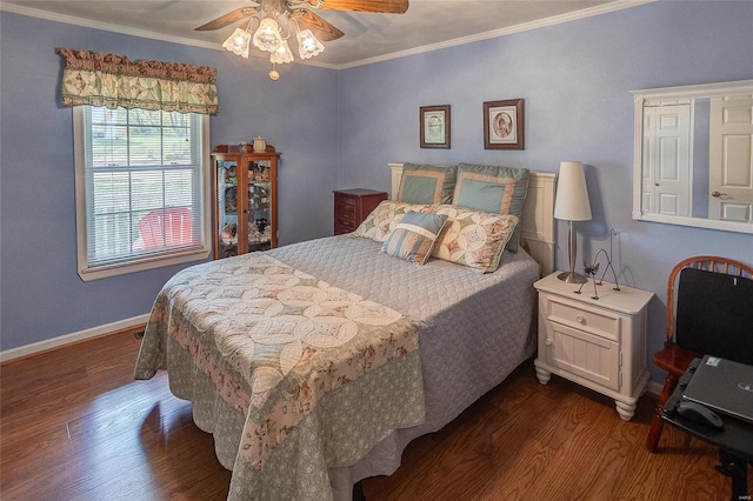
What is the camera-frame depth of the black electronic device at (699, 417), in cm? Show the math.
Edge pixels: (675, 407), (723, 424)
True size across the view: about 14.9 cm
Apparent size = sqrt((723 - 675)^2 + (424 - 407)^2) = 51 px
Focal length: about 450 px
Distance = focal length * true size / apparent size = 450 * 14.9 / 51 = 131.5 cm
